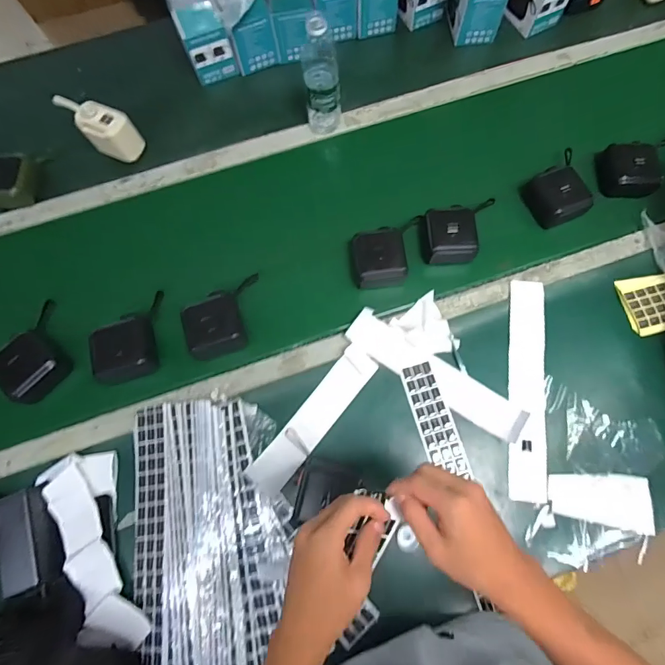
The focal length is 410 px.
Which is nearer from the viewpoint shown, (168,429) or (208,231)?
(168,429)

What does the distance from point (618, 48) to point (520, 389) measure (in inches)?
30.85

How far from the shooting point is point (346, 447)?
0.626m

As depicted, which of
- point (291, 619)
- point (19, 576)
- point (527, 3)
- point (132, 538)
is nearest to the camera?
point (291, 619)

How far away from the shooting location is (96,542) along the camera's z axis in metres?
0.612

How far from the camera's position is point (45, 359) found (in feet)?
2.216

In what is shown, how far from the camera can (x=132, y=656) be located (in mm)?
582

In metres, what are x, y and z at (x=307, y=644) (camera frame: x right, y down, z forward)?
(-0.019, 0.252, 0.354)

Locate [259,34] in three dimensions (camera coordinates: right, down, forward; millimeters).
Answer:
(-142, -588, 767)

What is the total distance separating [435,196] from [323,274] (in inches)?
12.14

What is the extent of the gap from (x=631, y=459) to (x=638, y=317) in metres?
0.231

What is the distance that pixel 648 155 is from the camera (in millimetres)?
690

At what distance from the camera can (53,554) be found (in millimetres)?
620

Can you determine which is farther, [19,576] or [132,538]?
[132,538]

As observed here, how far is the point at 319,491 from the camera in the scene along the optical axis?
1.932ft

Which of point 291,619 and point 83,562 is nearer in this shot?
point 291,619

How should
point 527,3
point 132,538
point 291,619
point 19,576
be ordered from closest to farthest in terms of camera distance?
point 291,619 < point 19,576 < point 132,538 < point 527,3

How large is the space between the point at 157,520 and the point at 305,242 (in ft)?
1.881

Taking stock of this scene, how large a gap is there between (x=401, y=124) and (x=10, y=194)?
2.545 feet

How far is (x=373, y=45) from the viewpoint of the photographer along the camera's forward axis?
2.859 ft

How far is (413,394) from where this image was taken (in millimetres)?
668

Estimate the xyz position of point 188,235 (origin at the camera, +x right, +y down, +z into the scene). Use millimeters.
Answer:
(-268, -185, 768)

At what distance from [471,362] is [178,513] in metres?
0.503
